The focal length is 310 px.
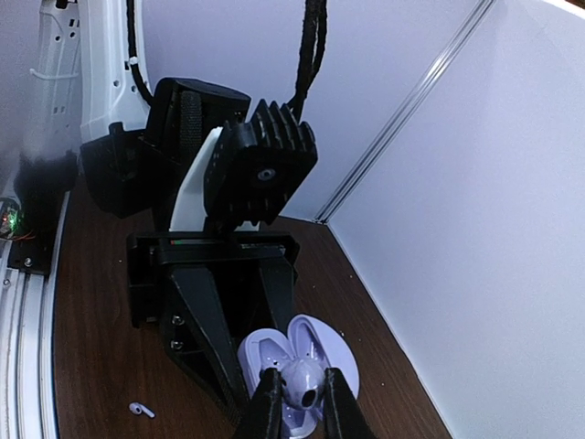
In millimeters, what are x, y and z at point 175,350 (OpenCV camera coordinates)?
(-64, 71, 146)

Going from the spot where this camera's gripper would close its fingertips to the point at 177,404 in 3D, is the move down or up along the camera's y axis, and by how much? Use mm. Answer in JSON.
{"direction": "down", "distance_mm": 187}

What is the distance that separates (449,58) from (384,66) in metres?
0.222

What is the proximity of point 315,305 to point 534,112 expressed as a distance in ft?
2.211

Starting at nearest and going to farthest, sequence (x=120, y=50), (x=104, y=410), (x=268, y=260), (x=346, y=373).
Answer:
(x=346, y=373) < (x=268, y=260) < (x=120, y=50) < (x=104, y=410)

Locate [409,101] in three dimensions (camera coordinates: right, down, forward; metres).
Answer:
(0.318, -0.331, 0.799)

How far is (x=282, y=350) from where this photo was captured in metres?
0.121

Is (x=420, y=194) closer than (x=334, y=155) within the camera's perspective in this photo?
Yes

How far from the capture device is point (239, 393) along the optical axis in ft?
0.360

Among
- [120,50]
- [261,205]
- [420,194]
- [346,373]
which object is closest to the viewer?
[346,373]

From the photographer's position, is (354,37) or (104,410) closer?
(104,410)

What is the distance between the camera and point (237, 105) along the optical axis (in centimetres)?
20.5

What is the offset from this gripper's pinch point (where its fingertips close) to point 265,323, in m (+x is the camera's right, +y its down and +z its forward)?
(-0.017, -0.003, 0.052)

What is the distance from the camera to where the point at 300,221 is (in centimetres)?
87.1

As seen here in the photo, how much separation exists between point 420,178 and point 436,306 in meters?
0.328

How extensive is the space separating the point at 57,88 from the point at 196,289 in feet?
1.037

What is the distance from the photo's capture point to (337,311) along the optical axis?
66.6cm

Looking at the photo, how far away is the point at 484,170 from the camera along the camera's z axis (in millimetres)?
630

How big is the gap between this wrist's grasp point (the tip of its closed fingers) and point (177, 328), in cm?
7.7

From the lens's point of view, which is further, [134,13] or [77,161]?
[77,161]

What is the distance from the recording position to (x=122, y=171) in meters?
0.223

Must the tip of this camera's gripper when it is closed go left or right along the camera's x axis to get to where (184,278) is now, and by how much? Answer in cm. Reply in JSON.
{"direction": "left", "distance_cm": 5.3}

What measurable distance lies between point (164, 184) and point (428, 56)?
0.800 meters

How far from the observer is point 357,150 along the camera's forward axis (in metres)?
0.867

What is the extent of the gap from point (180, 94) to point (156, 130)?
0.038 metres

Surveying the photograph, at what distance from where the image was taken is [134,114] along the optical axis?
9.41 inches

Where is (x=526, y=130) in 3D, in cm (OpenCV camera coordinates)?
(52.7, -20.1, 55.8)
